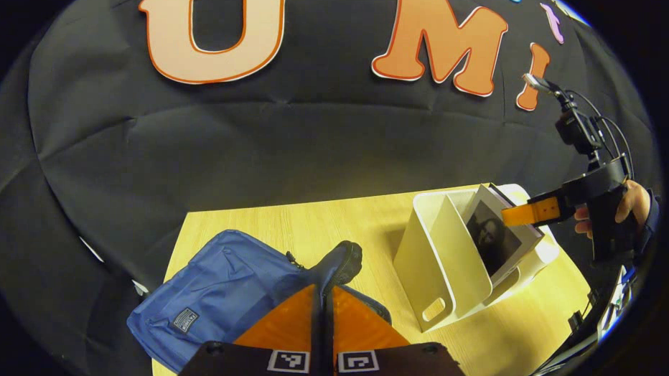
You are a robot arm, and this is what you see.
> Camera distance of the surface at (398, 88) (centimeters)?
43
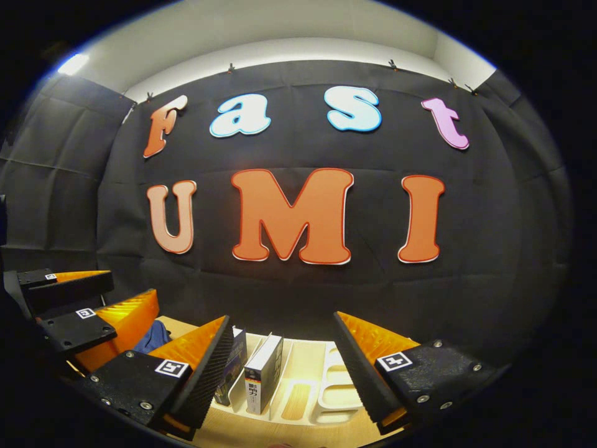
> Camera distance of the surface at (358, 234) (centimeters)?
54
